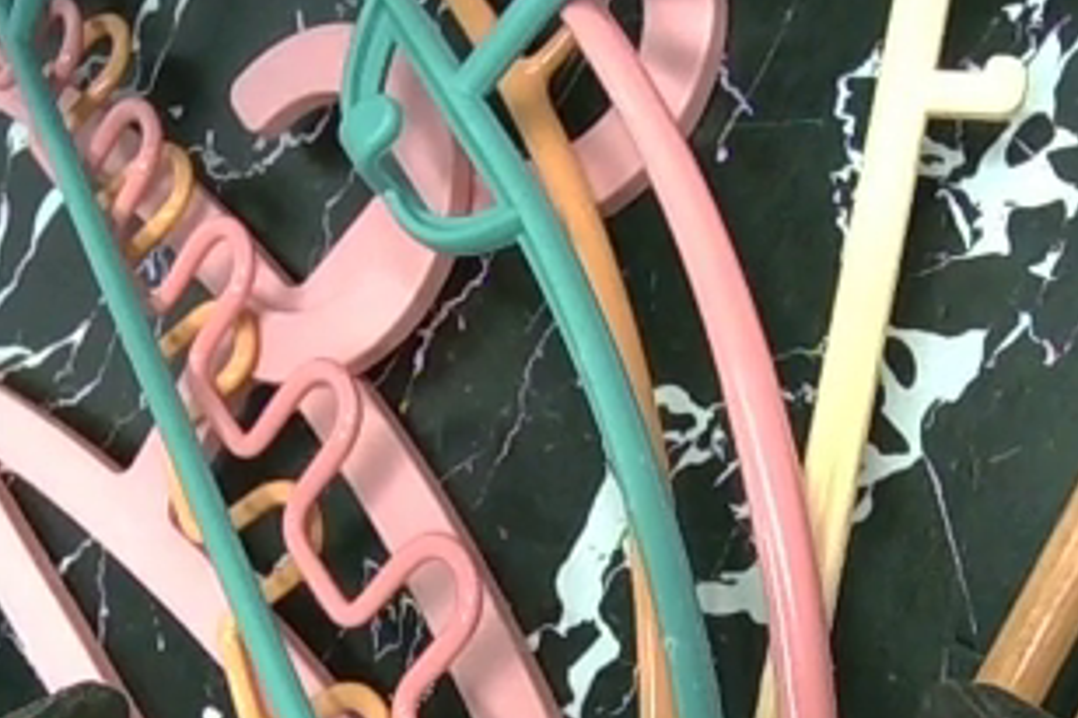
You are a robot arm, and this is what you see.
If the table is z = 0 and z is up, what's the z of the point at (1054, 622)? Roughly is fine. The point at (1054, 622) is 3 centimeters above the table.
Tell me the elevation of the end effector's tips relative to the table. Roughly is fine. To bring its tips level with the table, the hand must descend 10 centimeters.
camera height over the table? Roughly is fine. The camera is 23 centimeters above the table.
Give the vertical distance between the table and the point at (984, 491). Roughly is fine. Measured up from the table, the point at (984, 491) is at 0 centimeters.
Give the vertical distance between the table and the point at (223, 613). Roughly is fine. Measured up from the table, the point at (223, 613) is at 2 centimeters.
